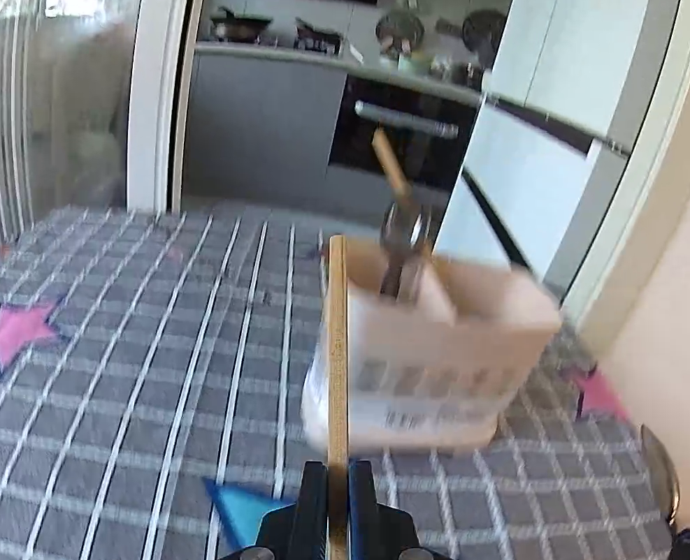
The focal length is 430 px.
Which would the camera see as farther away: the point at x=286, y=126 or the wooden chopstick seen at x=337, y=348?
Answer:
The point at x=286, y=126
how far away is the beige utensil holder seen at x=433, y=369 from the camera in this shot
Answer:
25.9 centimetres
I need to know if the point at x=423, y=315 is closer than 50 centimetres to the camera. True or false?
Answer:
True
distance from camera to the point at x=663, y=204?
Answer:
45.3 centimetres
